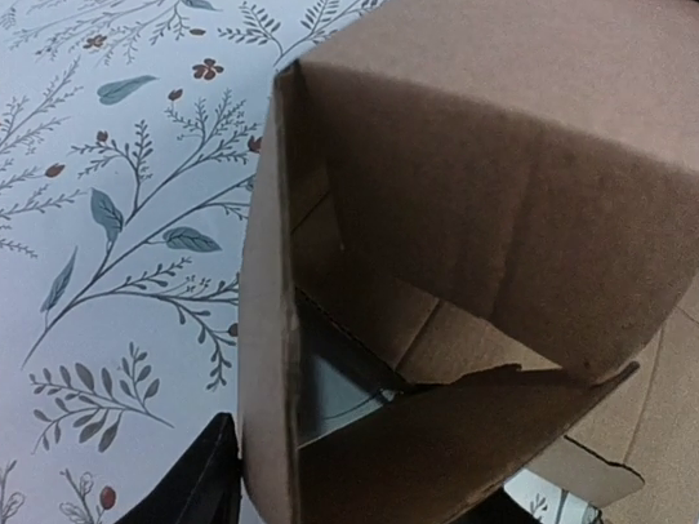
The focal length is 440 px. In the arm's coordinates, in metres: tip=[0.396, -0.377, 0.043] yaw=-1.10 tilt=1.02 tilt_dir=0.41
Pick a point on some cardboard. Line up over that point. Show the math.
Cardboard: at (533, 132)
Going straight down, the gripper lands at: (316, 444)
Error right in the image: about 0.019 m
Error up in the image: about 0.030 m
Image right, in the arm's axes = (cos(yaw), sin(yaw)) = (cos(-1.10), sin(-1.10)) = (0.454, -0.891)
Image up, in the arm's axes = (-sin(yaw), cos(yaw)) = (0.891, 0.454)
Move = error right * image right + error up * image up = 0.019 * (0.454, -0.891) + 0.030 * (0.891, 0.454) = (0.035, -0.003) m
Target = tip + move = (0.396, -0.377) + (0.035, -0.003) = (0.431, -0.380) m
Length of the move = sqrt(0.035^2 + (-0.003)^2) = 0.035 m
Lined up before moving (within 0.02 m)? 0.035 >= 0.02, so no
